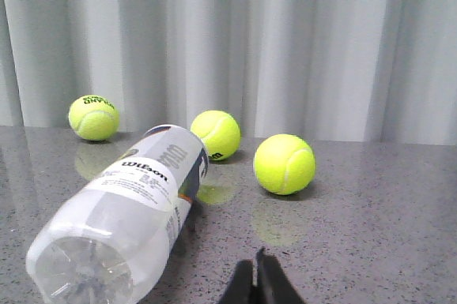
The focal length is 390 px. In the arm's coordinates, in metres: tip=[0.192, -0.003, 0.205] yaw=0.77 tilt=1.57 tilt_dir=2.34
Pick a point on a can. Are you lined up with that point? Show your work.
Can: at (118, 229)
Going straight down, the gripper lands: below the picture
Gap right in the picture: about -0.078 m
Gap up in the picture: about 0.096 m
Picture right, in the arm's axes = (cos(yaw), sin(yaw)) = (cos(0.77), sin(0.77)) = (0.718, 0.696)
Picture up, in the arm's axes = (-sin(yaw), cos(yaw)) = (-0.696, 0.718)
Move = gap right * picture right + gap up * picture up = -0.078 * (0.718, 0.696) + 0.096 * (-0.696, 0.718) = (-0.123, 0.015) m
Target = tip + move = (0.192, -0.003) + (-0.123, 0.015) = (0.069, 0.012) m
Length of the move = sqrt((-0.123)^2 + 0.015^2) = 0.124 m
Lined up (within 0.02 m)? 0.124 >= 0.02, so no
